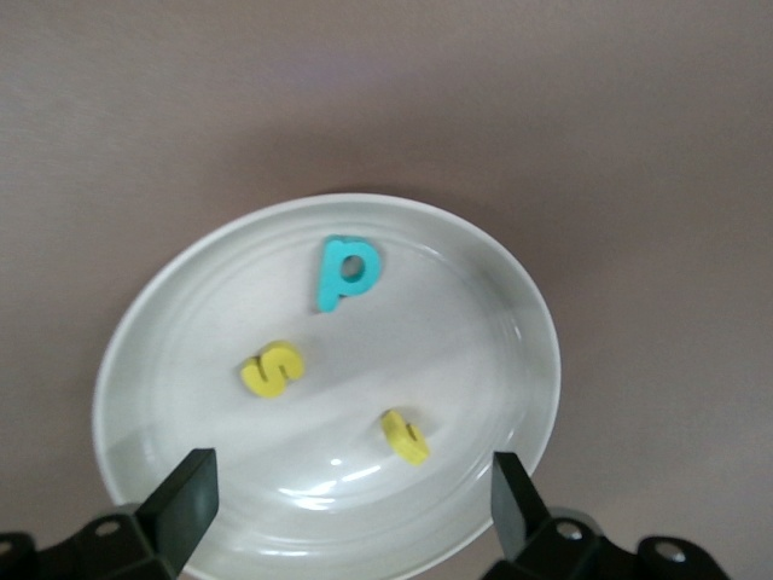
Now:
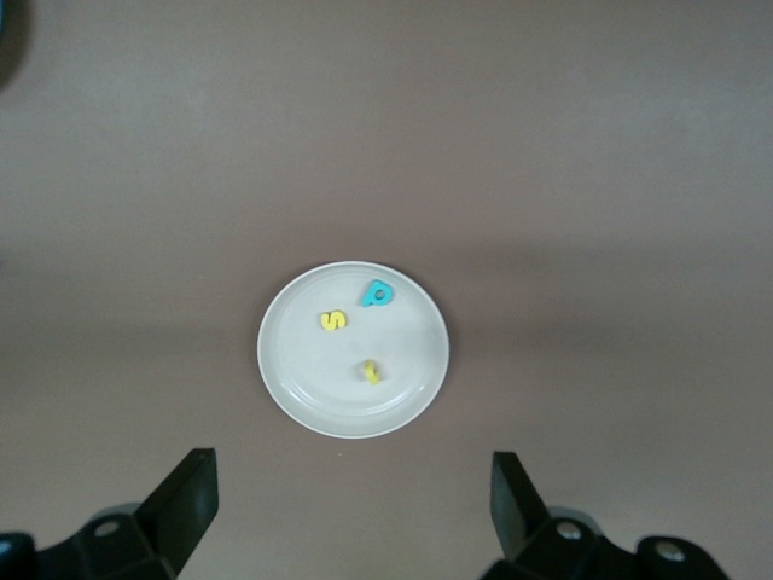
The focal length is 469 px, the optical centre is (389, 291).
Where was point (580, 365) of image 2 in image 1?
out of view
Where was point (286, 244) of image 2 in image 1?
[73, 245]
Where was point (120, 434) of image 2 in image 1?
out of view
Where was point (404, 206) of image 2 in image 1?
[318, 26]
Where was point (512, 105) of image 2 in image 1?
out of view
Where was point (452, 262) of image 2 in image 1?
[482, 128]
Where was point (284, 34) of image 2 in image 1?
out of view
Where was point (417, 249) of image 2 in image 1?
[393, 127]
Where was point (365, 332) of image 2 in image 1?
[355, 362]
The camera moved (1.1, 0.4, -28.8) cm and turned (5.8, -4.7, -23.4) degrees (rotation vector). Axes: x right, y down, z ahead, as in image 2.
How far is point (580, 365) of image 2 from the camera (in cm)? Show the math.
Match in image 1: out of view, so can't triangulate
Depth ≈ 52.5 cm
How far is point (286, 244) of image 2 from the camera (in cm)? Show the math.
Match in image 1: (73, 245)
Lens distortion: small
With the camera's turn undone = (73, 245) rotated by (-5.8, 4.7, 23.4) degrees = (161, 186)
Parallax in x = 161 - 286 = -125 px
Pixels from centre = 161 - 389 = -228 px
Depth = (focal length · move right - pixels from centre · move ahead) / parallax = (469 · 1.1 - (-228) · (-28.8)) / (-125) = (515.9 - 6566.4) / (-125) = -6050.5 / (-125) = 48.4 cm
